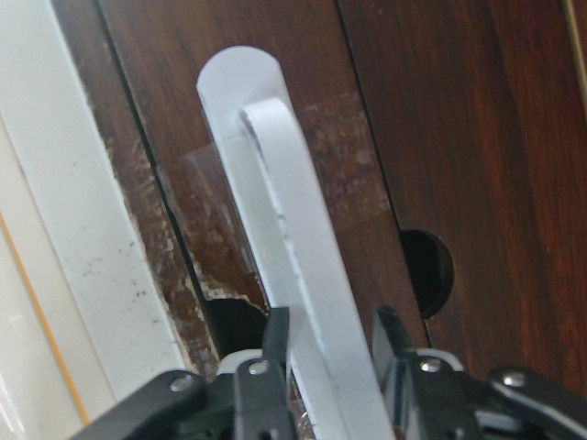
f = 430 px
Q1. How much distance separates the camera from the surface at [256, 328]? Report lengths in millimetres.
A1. 159 millimetres

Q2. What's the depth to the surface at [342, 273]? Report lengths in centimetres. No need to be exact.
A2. 13 centimetres

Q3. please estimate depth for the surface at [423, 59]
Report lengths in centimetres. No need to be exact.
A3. 16 centimetres

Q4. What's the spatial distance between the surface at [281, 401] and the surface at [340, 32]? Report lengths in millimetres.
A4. 127 millimetres

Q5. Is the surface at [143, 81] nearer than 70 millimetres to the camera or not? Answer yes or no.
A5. no

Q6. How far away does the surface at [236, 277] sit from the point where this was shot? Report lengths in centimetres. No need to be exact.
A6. 15 centimetres

